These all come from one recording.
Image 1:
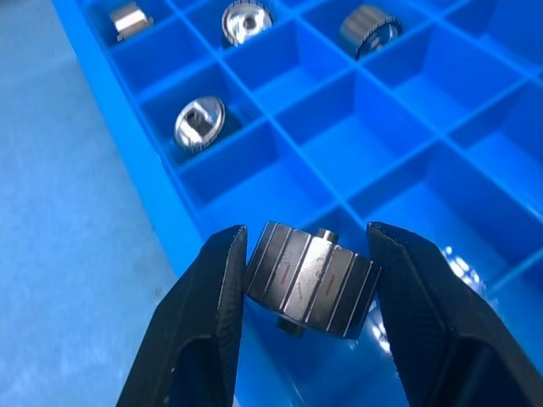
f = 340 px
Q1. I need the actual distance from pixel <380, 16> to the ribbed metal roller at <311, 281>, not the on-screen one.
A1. 15.5 centimetres

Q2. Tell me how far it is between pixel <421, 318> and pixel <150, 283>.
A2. 13.3 centimetres

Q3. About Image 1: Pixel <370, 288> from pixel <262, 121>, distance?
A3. 9.3 centimetres

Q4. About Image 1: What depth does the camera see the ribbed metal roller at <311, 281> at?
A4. 8.1 centimetres

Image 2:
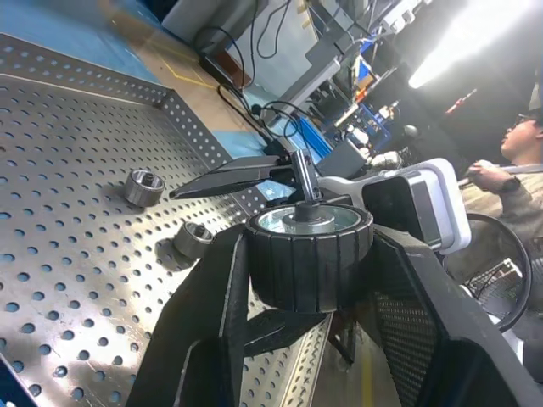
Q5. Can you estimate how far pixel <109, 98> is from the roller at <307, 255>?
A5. 41.9 centimetres

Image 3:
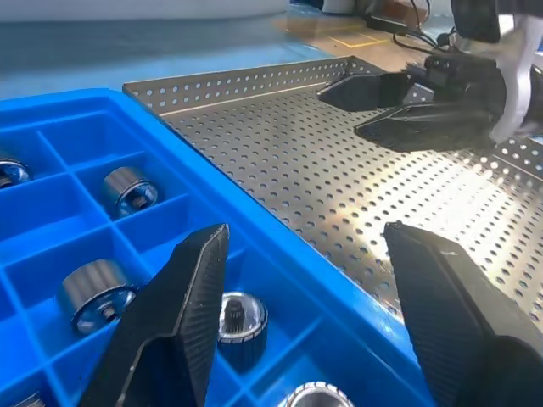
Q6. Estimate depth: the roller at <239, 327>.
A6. 15.7 centimetres

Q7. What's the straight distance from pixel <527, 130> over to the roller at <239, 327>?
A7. 22.4 centimetres

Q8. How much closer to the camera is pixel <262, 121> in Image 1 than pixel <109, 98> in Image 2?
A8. 25.9 centimetres

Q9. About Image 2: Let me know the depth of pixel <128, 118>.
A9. 41.5 centimetres

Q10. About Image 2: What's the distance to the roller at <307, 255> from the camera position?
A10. 7.8 centimetres

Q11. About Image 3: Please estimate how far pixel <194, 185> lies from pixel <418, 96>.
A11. 20.2 centimetres

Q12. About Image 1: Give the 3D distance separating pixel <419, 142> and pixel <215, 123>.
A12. 9.6 centimetres

